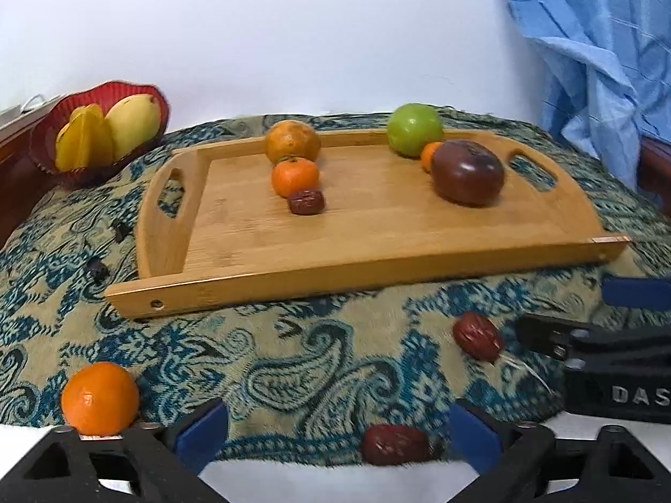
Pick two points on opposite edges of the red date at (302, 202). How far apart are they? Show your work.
Physical size ≈ 2.8 cm
Opposite edges: (288, 205), (324, 200)
Size in pixels = sqrt((324 - 288)^2 + (205 - 200)^2) = 36 px
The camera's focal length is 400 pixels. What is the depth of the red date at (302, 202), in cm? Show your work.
Depth = focal length * physical size / size in pixels = 400 * 2.8 / 36 = 31.1 cm
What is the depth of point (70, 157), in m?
0.396
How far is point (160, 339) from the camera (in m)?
0.222
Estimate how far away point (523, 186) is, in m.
0.348
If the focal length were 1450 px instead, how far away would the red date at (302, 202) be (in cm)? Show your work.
Depth = focal length * physical size / size in pixels = 1450 * 2.8 / 36 = 112.8 cm
